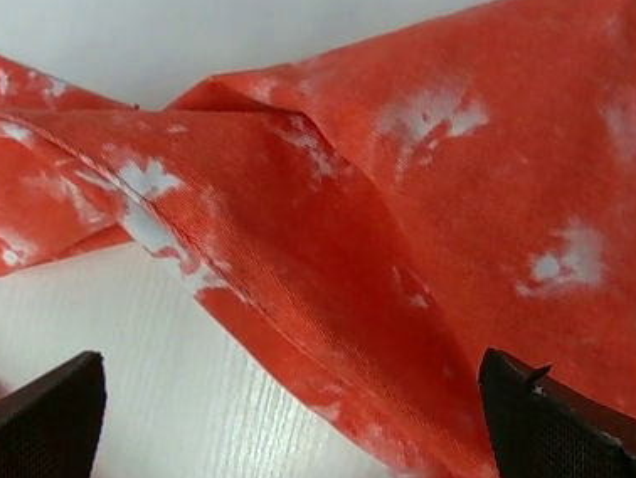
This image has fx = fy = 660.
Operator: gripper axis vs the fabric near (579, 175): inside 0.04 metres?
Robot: no
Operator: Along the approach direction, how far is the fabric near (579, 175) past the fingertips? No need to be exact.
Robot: I'd say 0.08 metres.
